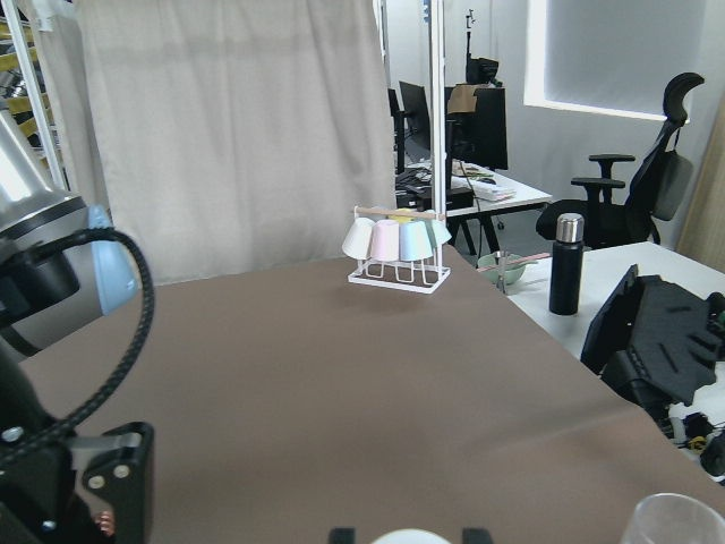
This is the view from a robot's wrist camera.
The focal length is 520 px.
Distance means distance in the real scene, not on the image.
The point at column 293, row 112 and the point at column 451, row 502 are 61.8 inches apart.
Seen from the camera, of the point at column 586, row 448 and the point at column 296, row 112 the further one is the point at column 296, row 112.
Subtracting the depth of the point at column 451, row 502 from that of the point at column 293, row 112 gives 49.3 inches.
Of the point at column 658, row 491 and the point at column 36, row 451, nearest the camera position is the point at column 36, row 451.
Between the point at column 36, row 451 and the point at column 586, row 448, the distance is 28.1 inches.
